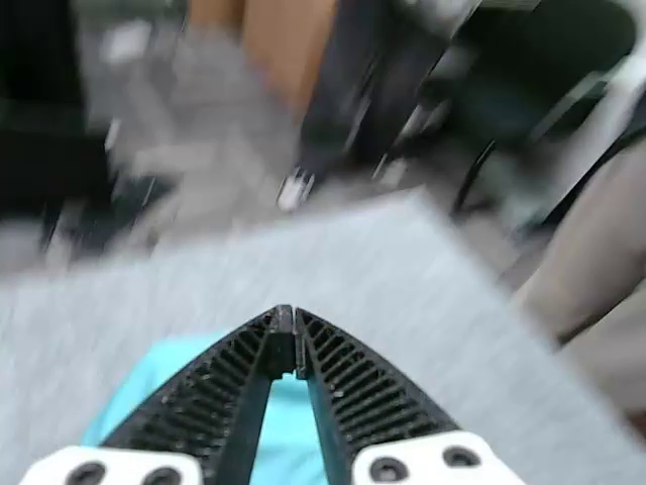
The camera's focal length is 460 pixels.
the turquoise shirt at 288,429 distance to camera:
1 foot.
